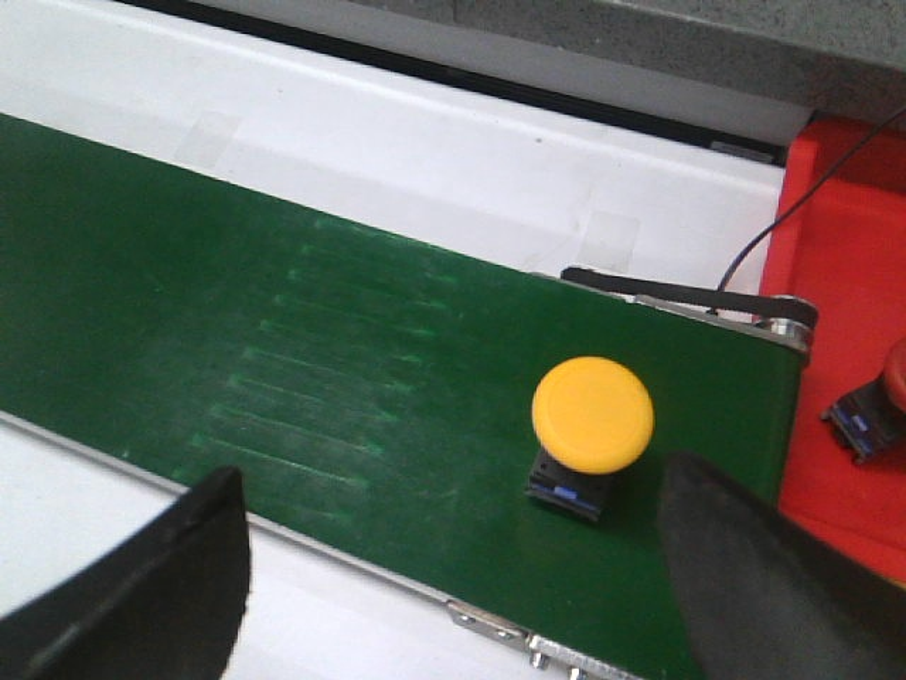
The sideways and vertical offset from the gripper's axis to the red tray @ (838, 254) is 22 cm right and 3 cm down.
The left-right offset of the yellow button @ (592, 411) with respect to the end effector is 4 cm right.
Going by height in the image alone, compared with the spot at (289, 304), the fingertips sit lower.
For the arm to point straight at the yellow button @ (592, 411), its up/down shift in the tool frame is 4 cm down.
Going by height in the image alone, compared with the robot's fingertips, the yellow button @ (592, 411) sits higher.
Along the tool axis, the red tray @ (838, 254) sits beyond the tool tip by 29 cm.
